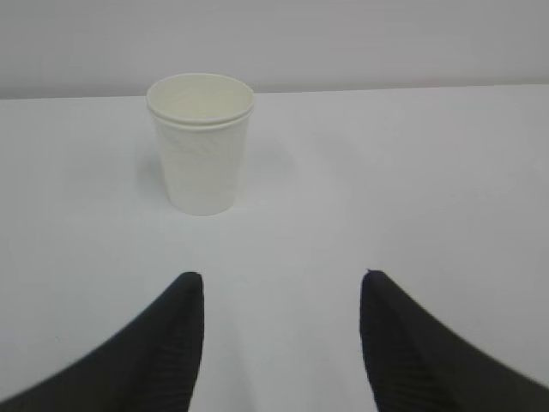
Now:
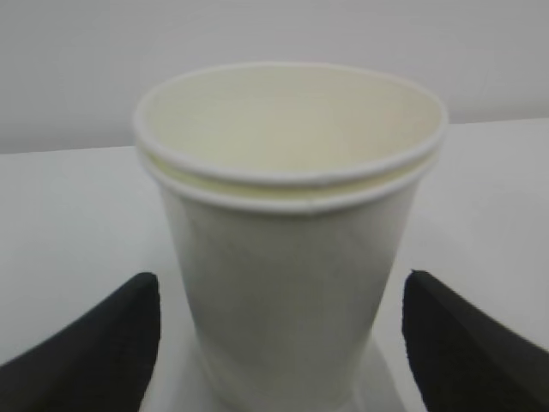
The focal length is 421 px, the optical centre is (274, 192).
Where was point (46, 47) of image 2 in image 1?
[67, 36]
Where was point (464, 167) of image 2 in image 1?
[310, 118]
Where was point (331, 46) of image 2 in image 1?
[241, 41]
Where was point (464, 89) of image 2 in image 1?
[325, 69]
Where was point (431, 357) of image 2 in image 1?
on the gripper
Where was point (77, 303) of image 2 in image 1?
[109, 173]
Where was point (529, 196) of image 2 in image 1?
[336, 134]
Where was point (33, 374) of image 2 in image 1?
on the gripper
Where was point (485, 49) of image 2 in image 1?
[335, 45]
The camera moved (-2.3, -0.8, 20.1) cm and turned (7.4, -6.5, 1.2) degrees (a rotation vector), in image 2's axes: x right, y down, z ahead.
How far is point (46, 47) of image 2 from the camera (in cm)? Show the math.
In image 1: (67, 36)
Lens distortion: small
With the camera's turn undone = (67, 36) rotated by (-7.4, 6.5, -1.2) degrees = (127, 104)
Disparity in x = 127 − 46 = 81 px
Pixels from centre = 127 − 274 = -147 px
Depth = (focal length × move right − pixels from centre × move ahead) / disparity = (421 × (-2.3) − (-147) × 20.1) / 81 = (-968.3 − (-2954.7)) / 81 = 1986.4 / 81 = 24.5 cm
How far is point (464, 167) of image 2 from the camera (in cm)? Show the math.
In image 1: (310, 118)
Lens distortion: small
With the camera's turn undone = (310, 118) rotated by (-7.4, 6.5, -1.2) degrees = (357, 171)
Disparity in x = 357 − 464 = -107 px
Pixels from centre = 357 − 274 = 83 px
Depth = (focal length × move right − pixels from centre × move ahead) / disparity = (421 × (-2.3) − 83 × 20.1) / (-107) = (-968.3 − 1668.3) / (-107) = -2636.6 / (-107) = 24.6 cm
